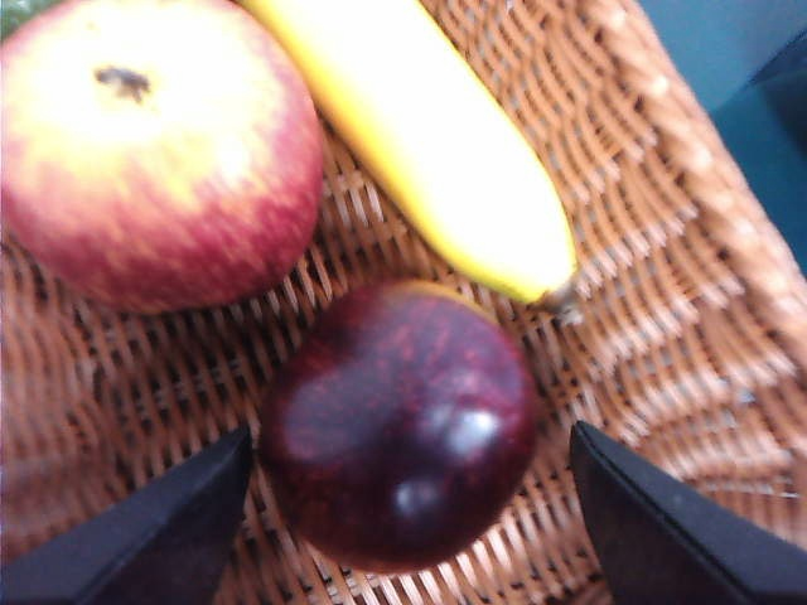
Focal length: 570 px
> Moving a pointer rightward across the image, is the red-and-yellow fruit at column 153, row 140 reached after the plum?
no
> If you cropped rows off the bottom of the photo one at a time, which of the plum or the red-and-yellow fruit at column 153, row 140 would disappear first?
the plum
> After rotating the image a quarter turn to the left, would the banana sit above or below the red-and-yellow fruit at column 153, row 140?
above
